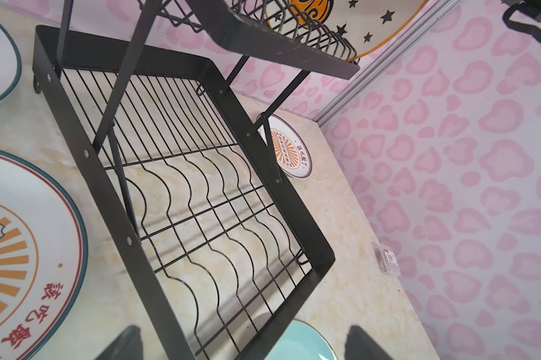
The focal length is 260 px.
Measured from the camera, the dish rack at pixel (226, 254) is 0.36m away.
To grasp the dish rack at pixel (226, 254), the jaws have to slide left.
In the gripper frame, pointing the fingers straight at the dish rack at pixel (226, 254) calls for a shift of 0.02m left and 0.14m down.
